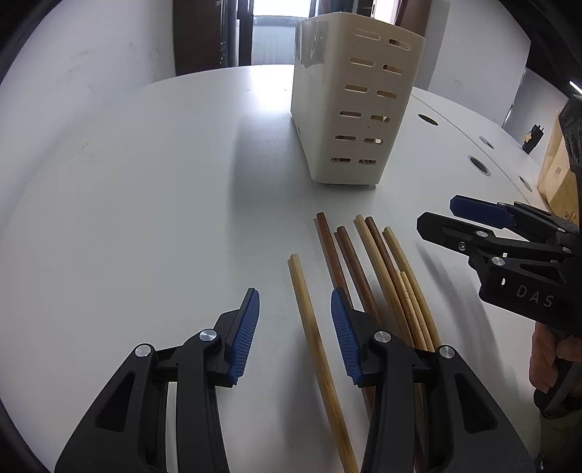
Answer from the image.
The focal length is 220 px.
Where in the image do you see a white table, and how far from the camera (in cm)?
<145, 203>, 19 centimetres
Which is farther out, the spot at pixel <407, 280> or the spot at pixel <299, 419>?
The spot at pixel <407, 280>.
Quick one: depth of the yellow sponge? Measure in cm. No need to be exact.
No yellow sponge in this image.
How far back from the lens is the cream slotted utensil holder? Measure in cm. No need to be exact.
15 centimetres.
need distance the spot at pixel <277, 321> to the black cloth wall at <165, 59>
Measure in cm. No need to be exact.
Not found.
